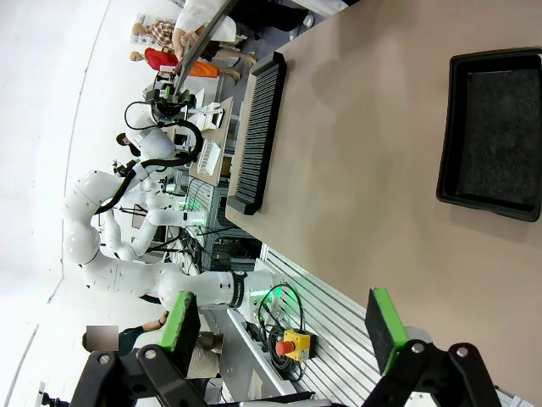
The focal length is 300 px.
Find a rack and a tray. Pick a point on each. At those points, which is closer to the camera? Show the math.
Rack: at (258, 136), depth ≈ 88.7 cm
Tray: at (495, 136), depth ≈ 27.6 cm
Compare the depths: 27.6 < 88.7
Answer: tray
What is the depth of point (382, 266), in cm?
43.8
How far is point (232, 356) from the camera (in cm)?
119.0
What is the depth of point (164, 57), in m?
3.744
